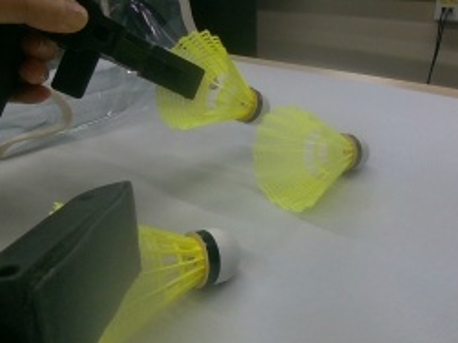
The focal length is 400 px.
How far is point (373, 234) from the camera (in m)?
0.23
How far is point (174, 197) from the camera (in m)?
0.26
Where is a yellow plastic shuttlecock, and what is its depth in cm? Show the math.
Location: (305, 154)
Opposite edges: (279, 206), (322, 123)
Size in pixels = √((322 - 279)² + (206 - 123)²) = 93 px
Real size ≈ 5.9 cm
Depth = focal length · real size / size in pixels = 400 · 5.9 / 93 = 25.4 cm
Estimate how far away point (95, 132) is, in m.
0.36
